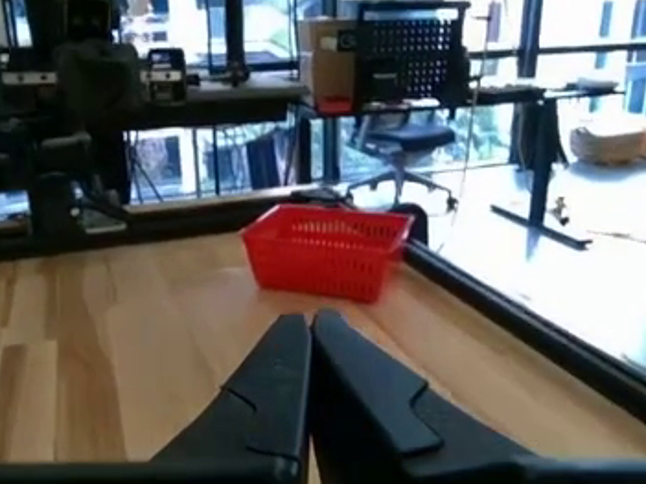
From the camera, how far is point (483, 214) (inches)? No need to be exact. About 143 inches
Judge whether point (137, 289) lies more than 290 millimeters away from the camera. Yes
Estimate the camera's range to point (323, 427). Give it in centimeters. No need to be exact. About 9 centimeters
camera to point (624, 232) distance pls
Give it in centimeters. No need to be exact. About 327 centimeters
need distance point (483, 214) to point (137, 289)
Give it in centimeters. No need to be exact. About 324 centimeters
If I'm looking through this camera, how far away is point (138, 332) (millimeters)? About 507 millimeters
